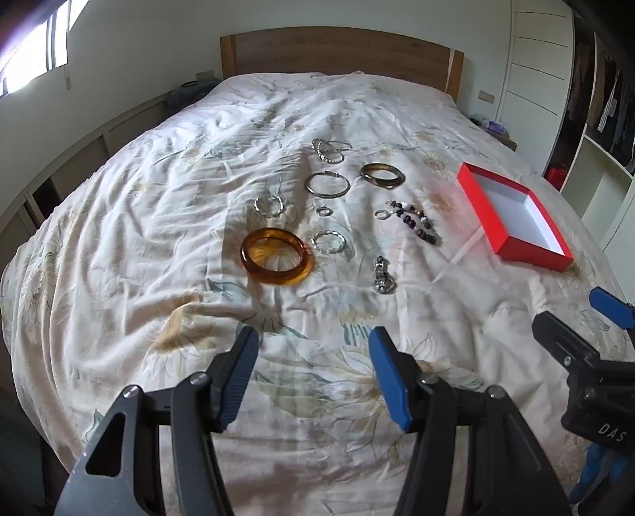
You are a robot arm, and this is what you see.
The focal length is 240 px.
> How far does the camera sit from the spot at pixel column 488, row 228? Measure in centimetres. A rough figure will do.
29 centimetres
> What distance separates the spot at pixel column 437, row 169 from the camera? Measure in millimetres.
433 millimetres
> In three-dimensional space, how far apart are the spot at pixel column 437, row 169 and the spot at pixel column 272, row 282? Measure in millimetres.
416 millimetres
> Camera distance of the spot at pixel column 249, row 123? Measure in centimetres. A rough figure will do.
55 centimetres
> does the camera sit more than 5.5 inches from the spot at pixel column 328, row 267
yes
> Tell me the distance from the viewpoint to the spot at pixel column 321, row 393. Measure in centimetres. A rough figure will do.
16 centimetres
